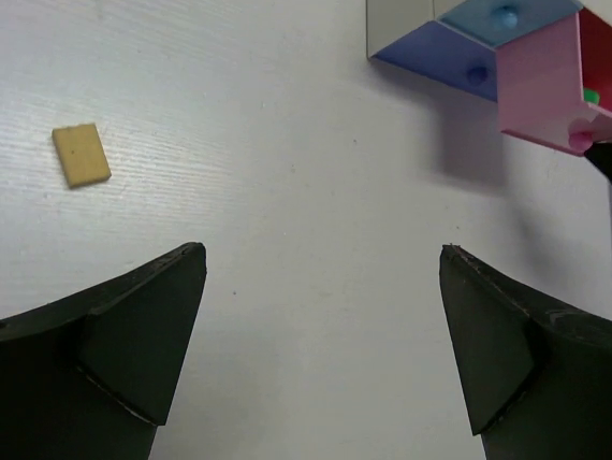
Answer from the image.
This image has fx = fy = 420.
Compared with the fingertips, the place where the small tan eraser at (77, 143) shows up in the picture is higher.
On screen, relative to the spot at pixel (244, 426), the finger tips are higher.
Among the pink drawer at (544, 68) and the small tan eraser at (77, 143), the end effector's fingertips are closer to the small tan eraser.
